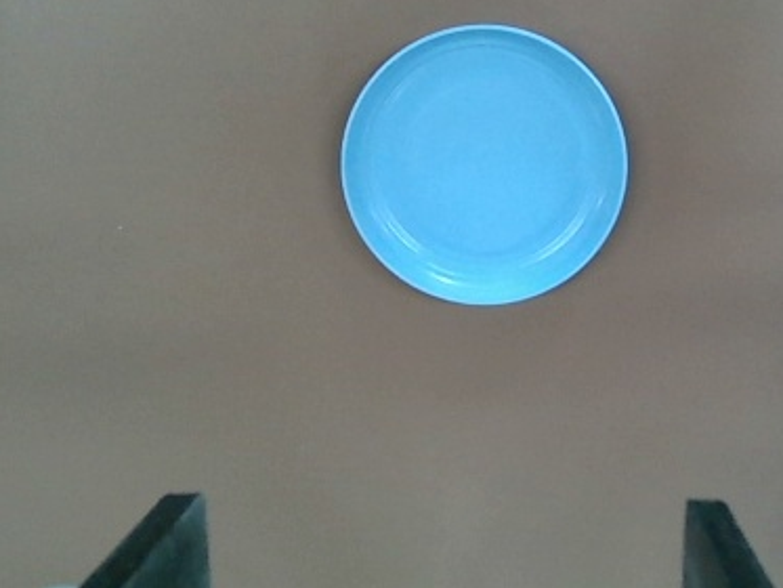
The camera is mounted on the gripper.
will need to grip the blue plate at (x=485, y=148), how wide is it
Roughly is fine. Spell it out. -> twenty centimetres
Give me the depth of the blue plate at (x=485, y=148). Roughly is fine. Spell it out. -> fifty-eight centimetres
